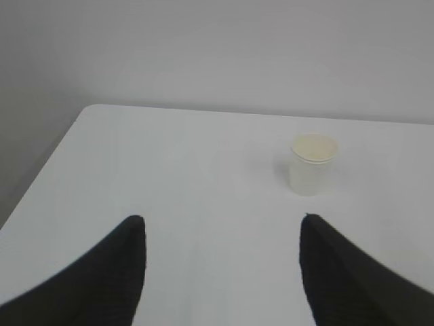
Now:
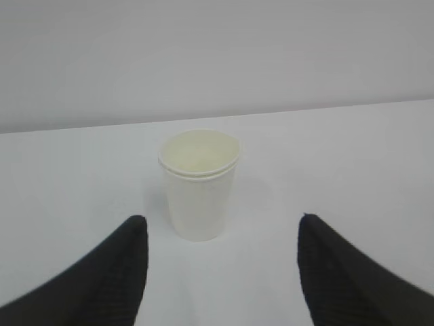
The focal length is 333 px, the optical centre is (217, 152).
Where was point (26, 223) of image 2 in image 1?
[213, 165]
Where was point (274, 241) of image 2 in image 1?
[347, 206]
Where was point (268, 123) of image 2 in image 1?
[366, 130]
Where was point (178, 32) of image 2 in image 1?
[313, 59]
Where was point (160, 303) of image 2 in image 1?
[278, 219]
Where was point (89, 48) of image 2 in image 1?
[253, 64]
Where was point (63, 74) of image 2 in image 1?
[233, 78]
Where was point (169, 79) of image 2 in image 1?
[299, 88]
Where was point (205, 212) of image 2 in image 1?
[309, 181]
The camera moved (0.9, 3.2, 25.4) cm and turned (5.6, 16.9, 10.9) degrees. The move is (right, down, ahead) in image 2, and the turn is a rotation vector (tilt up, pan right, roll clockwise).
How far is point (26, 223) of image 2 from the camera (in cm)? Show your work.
Match in image 1: (213, 165)
Lens distortion: small
Corrected for the turn = (213, 165) rotated by (-5.6, -16.9, -10.9) degrees = (117, 210)
Disparity in x = 117 - 26 = 91 px
Pixels from centre = 117 - 217 = -100 px
Depth = (focal length × move right - pixels from centre × move ahead) / disparity = (333 × 0.9 - (-100) × 25.4) / 91 = (299.7 - (-2540)) / 91 = 2839.7 / 91 = 31.2 cm
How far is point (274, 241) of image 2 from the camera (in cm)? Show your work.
Match in image 1: (347, 206)
Lens distortion: small
Corrected for the turn = (347, 206) rotated by (-5.6, -16.9, -10.9) degrees = (255, 220)
Disparity in y = 220 - 241 = -21 px
Pixels from centre = 220 - 152 = 68 px
Depth = (focal length × move down - pixels from centre × move ahead) / disparity = (333 × 3.2 - 68 × 25.4) / (-21) = (1065.6 - 1727.2) / (-21) = -661.6 / (-21) = 31.5 cm
